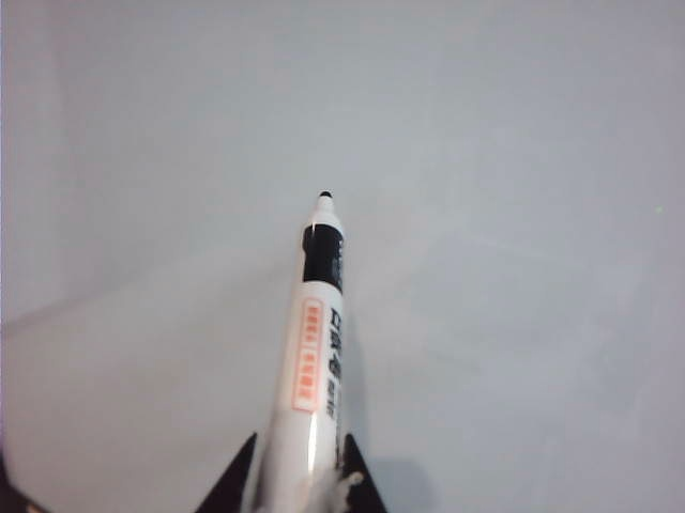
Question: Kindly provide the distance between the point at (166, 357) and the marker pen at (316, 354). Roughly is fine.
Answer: That's roughly 39 cm.

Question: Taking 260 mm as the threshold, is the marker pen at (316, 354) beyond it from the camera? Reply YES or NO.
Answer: NO

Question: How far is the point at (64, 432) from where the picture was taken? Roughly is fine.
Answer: The depth is 60 cm.

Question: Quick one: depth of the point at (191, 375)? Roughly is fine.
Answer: It's about 45 cm away.

